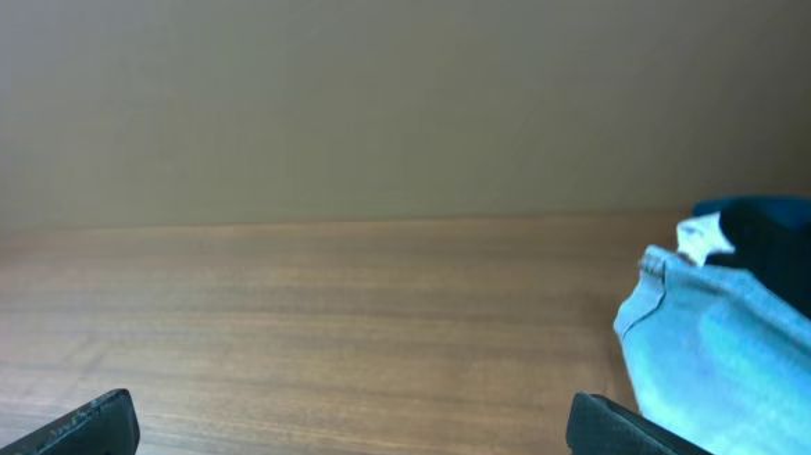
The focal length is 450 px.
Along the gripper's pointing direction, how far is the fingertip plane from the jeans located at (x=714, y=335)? 15.3 cm
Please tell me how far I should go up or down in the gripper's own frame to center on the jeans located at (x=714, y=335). 8.8 cm down
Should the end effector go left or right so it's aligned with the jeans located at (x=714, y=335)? right
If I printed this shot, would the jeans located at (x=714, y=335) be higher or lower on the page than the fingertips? higher
